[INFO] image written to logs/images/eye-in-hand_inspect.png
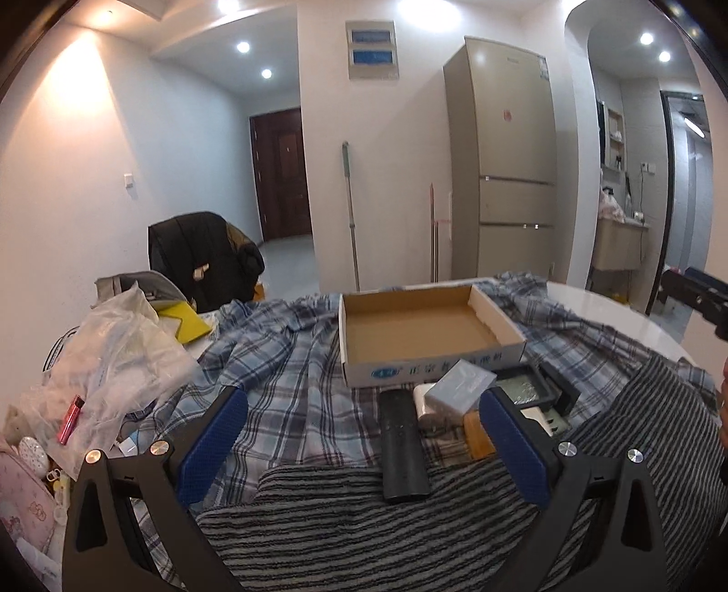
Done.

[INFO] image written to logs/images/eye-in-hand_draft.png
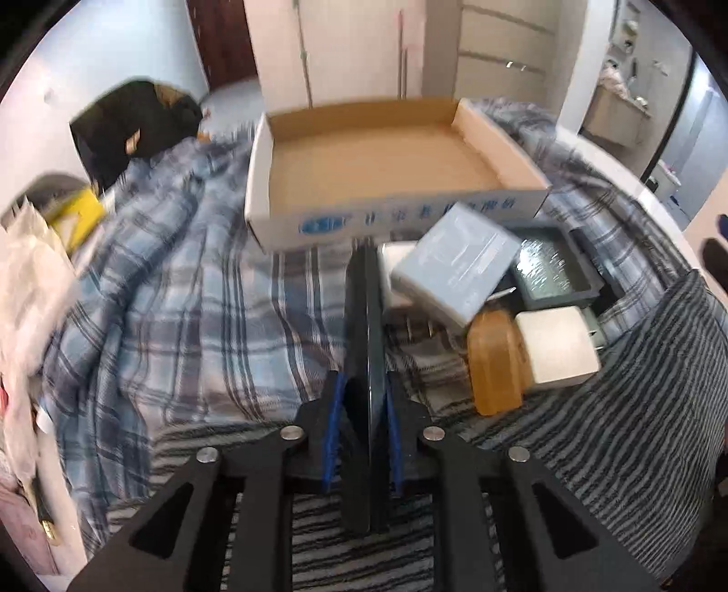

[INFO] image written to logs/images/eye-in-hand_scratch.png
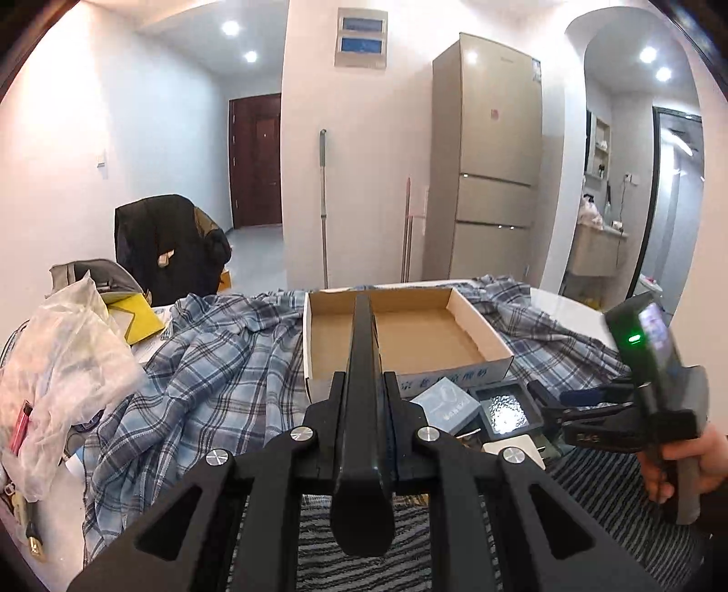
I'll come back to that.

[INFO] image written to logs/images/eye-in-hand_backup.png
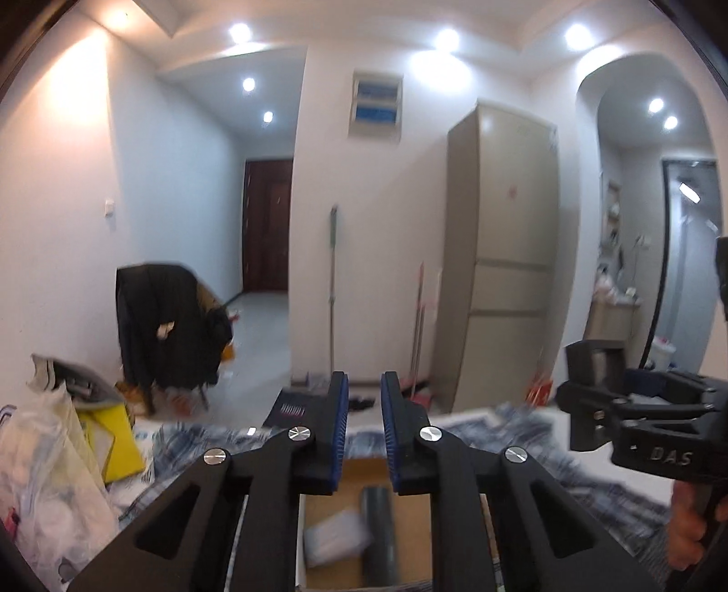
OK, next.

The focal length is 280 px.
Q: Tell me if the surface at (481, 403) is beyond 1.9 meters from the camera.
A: no
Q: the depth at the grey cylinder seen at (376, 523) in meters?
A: approx. 0.250 meters
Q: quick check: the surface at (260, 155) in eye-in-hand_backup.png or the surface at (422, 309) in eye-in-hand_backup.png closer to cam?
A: the surface at (422, 309) in eye-in-hand_backup.png
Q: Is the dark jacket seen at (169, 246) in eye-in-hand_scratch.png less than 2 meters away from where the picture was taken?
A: yes
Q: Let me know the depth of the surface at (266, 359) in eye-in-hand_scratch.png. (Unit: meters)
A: approx. 0.341 meters
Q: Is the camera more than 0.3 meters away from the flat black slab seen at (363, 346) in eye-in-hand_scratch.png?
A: no
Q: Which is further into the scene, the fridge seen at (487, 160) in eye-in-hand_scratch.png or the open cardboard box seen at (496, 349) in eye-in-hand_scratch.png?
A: the fridge
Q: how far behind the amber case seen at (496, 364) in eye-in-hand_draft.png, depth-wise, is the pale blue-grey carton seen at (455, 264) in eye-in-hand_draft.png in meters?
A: approx. 0.029 meters
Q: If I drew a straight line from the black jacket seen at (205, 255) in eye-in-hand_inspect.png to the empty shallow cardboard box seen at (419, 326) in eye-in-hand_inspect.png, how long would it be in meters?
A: approx. 1.302 meters
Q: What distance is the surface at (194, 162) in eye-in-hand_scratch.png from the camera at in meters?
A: approx. 2.474 meters
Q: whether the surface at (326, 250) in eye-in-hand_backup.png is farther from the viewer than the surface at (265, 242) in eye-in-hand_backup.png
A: no
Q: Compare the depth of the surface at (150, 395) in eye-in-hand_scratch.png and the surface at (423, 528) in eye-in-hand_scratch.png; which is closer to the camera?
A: the surface at (423, 528) in eye-in-hand_scratch.png
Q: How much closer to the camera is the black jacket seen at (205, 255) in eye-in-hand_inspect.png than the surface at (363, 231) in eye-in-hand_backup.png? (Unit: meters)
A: 0.307 meters
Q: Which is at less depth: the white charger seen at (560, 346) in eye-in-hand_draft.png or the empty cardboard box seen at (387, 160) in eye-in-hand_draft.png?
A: the white charger
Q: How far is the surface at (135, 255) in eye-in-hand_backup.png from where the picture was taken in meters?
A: approx. 1.547 meters
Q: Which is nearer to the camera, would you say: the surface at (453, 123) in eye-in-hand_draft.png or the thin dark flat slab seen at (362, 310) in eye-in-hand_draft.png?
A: the thin dark flat slab seen at (362, 310) in eye-in-hand_draft.png
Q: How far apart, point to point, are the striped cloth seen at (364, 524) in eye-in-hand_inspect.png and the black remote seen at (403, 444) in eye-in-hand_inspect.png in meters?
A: approx. 0.085 meters
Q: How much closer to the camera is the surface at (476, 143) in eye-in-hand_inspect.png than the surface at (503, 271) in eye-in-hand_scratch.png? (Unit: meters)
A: 0.331 meters
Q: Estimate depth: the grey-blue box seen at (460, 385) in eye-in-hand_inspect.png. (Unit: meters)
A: approx. 0.255 meters
